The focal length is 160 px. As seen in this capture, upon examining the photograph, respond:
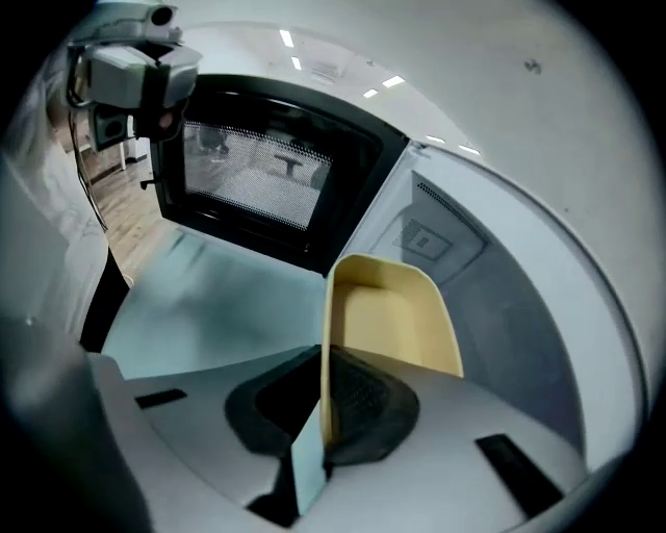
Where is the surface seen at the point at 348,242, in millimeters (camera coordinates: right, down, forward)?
(27, -42, 239)

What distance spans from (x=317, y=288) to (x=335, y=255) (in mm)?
68

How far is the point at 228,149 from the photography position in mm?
159

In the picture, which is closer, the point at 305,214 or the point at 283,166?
the point at 283,166

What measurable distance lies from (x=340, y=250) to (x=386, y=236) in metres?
0.075

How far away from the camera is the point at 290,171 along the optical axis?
7.17 inches

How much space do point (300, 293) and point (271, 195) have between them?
16.0cm

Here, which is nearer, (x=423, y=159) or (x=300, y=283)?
(x=423, y=159)

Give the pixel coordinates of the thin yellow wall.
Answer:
[391,319]

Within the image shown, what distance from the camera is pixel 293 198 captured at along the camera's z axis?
0.210m

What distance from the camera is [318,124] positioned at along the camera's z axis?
13.3cm

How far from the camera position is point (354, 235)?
0.229m

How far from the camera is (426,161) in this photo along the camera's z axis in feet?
0.408

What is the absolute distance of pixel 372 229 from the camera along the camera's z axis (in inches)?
8.37

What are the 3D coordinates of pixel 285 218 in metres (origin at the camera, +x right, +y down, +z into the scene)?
(-0.069, -0.079, 0.232)

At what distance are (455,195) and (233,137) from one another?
0.252 m

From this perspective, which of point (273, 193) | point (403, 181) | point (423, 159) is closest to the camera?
point (423, 159)

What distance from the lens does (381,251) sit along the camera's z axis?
0.254 meters
